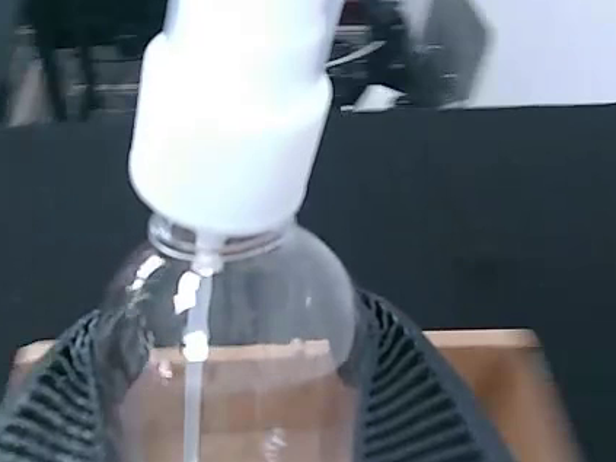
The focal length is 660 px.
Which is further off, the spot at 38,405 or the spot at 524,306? the spot at 524,306
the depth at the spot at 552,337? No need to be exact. 28cm
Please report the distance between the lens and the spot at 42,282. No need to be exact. 30cm
